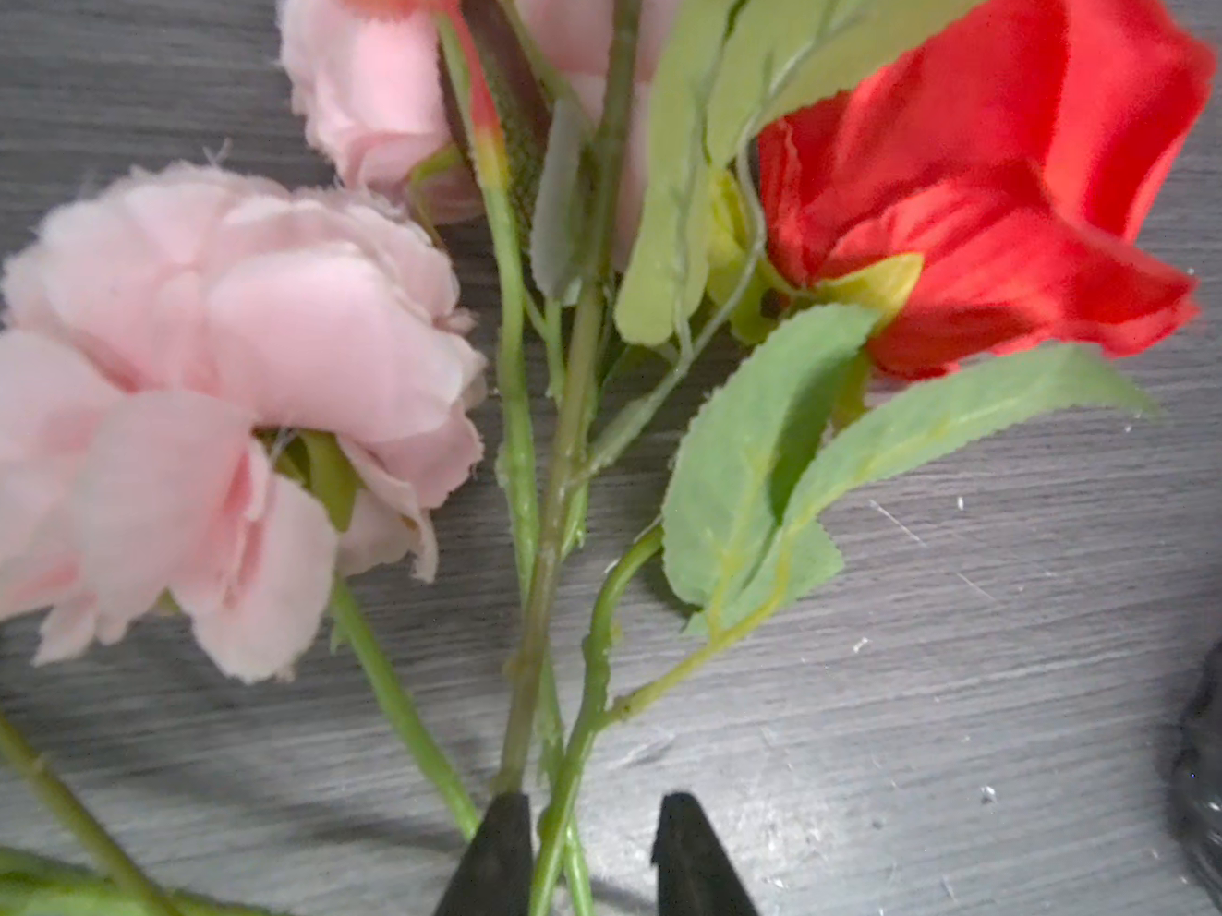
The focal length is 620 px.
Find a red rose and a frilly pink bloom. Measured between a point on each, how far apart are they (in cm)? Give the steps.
Red rose: pixel (994, 156), depth: about 8.8 cm
Frilly pink bloom: pixel (218, 307), depth: about 7.6 cm
Difference in the image plane: about 10.6 cm
Depth difference = 8.8 - 7.6 = 1.2 cm
Distance = sqrt(difference in the image plane^2 + depth difference^2) = sqrt(10.6^2 + 1.2^2) = 10.7 cm
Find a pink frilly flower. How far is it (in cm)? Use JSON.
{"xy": [359, 30], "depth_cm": 8.9}
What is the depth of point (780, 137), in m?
0.099
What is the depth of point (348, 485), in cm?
9.6
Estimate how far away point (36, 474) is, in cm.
7.3
